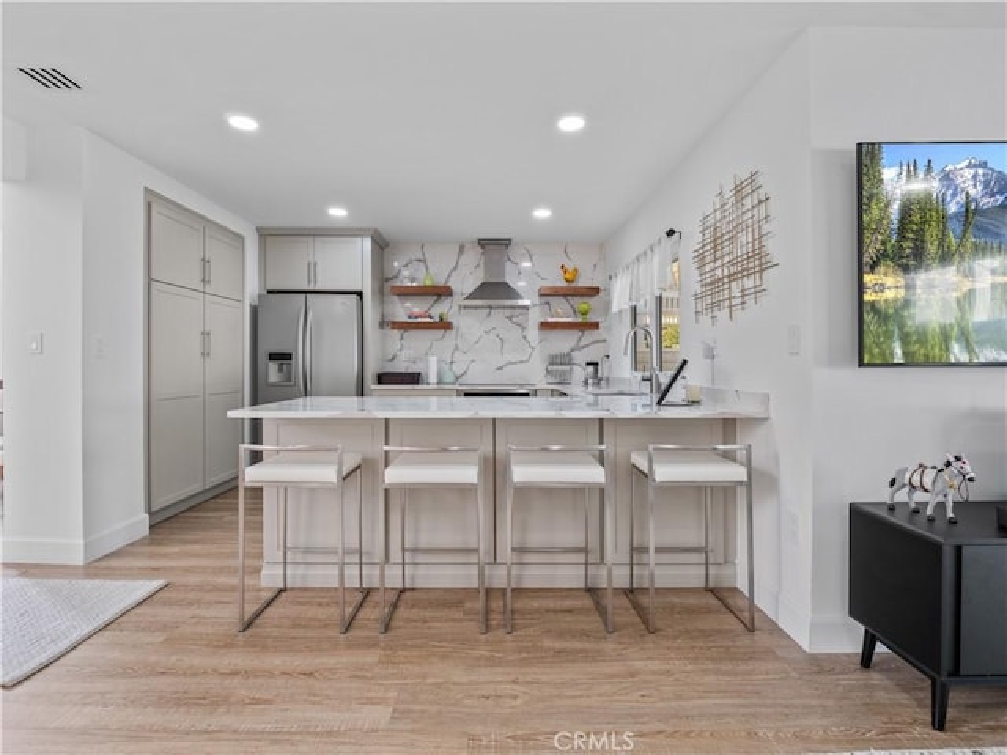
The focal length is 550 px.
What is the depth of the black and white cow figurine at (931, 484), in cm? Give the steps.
Endpoints: (888, 482), (974, 482)
Actual size ≈ 29.0 cm
Apparent size = 974 - 888 = 86 px
Distance = focal length · actual size / apparent size = 550 · 29.0 / 86 = 185.5 cm
